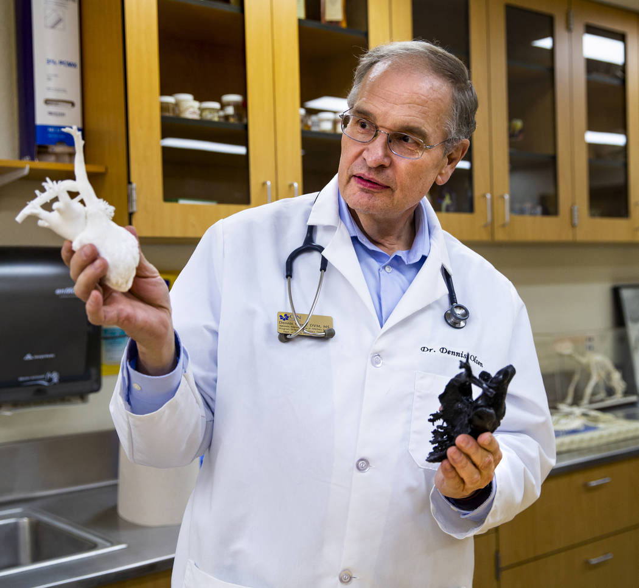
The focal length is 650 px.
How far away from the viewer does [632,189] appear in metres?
2.78

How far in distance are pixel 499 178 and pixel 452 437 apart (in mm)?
1593

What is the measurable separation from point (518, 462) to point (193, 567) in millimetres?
589

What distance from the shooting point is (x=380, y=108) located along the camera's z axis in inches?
44.9

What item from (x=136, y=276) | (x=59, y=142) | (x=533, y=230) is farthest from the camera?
(x=533, y=230)

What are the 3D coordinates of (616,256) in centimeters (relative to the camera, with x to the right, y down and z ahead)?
(148, -19, 324)

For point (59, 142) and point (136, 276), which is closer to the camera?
point (136, 276)

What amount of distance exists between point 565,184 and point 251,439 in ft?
6.37

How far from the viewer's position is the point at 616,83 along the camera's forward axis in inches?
108

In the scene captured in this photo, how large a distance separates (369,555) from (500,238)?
60.0 inches

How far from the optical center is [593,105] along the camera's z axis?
8.74 ft

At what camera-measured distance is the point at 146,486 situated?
1.63 metres

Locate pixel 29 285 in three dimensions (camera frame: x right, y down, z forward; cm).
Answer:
(-77, -2, 172)

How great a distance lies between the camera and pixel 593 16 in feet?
8.64

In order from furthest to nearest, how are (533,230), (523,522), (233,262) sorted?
(533,230)
(523,522)
(233,262)

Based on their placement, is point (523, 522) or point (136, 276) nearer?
point (136, 276)

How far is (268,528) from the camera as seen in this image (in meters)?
1.07

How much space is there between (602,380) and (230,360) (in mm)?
2196

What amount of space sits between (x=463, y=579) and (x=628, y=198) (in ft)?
6.91

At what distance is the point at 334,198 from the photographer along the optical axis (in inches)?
48.4

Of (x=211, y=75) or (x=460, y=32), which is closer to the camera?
(x=211, y=75)

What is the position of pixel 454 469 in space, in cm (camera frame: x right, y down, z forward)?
(20, 26, 95)

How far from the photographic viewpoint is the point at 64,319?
5.80 ft
